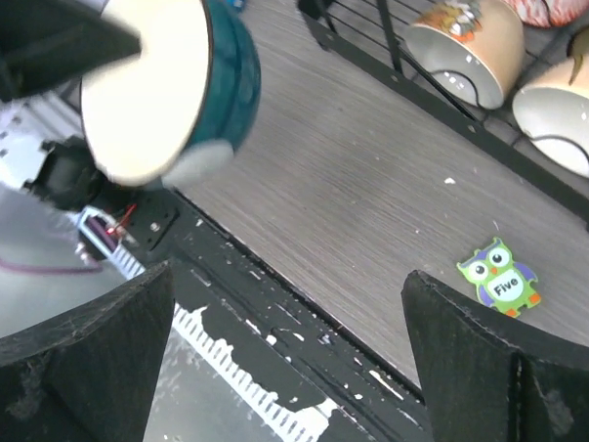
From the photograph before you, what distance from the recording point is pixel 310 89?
53.1 cm

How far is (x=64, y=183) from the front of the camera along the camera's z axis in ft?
1.555

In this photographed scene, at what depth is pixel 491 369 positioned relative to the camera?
8.3 cm

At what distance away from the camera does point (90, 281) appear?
597mm

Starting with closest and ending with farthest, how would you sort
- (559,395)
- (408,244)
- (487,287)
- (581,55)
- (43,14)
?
1. (559,395)
2. (43,14)
3. (581,55)
4. (487,287)
5. (408,244)

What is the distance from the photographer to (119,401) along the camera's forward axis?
103mm

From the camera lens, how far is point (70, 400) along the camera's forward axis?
8.0cm

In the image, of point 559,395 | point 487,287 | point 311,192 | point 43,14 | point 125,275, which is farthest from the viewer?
point 125,275

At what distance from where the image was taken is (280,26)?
56.8cm

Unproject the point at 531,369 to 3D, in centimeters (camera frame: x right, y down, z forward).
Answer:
(3.9, 2.5, 6.9)

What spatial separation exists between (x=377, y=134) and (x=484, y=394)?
426 millimetres

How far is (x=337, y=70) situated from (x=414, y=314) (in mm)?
444

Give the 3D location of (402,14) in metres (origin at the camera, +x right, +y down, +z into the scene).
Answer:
(0.129, -0.246, 0.502)

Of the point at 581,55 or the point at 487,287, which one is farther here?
the point at 487,287

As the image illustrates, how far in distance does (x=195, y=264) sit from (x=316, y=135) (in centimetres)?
22.2

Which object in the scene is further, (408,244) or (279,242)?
(279,242)

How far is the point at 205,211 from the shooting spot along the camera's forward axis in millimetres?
552

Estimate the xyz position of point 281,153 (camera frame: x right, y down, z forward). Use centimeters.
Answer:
(-1.6, -8.4, 52.8)

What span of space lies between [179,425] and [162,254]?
0.212 m

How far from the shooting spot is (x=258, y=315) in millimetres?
492

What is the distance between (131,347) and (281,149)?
1.435 feet

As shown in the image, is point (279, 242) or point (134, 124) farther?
point (279, 242)

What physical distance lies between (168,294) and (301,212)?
36.3cm
